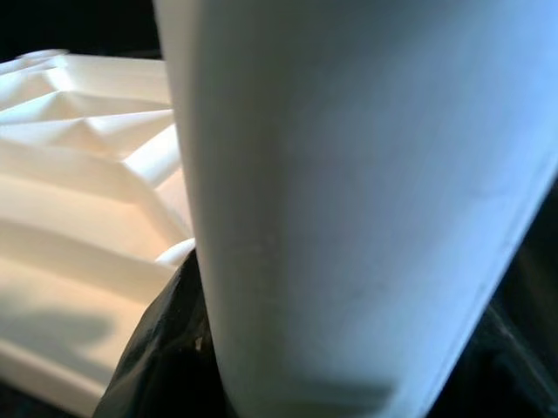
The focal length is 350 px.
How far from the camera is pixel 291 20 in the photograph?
0.132 feet

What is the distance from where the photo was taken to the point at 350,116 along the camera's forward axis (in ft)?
0.145

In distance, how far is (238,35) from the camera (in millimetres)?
43

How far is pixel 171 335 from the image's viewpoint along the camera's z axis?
0.194 feet

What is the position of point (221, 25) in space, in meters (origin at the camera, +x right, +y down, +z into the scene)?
(-0.007, -0.022, 0.044)

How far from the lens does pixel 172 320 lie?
0.200 feet

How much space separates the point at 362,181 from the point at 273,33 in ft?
0.071

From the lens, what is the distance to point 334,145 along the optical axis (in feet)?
0.150

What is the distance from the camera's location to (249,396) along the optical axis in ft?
0.193

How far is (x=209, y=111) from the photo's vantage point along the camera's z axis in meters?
0.050

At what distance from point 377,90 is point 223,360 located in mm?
49

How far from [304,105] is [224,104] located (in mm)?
12

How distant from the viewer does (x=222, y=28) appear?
0.044 metres

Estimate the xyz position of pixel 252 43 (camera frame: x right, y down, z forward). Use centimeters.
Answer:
(-0.3, -2.0, 4.3)

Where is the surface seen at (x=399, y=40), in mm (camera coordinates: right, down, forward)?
(14, -19, 40)

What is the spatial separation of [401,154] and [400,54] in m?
0.012

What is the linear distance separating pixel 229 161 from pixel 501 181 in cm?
4.0
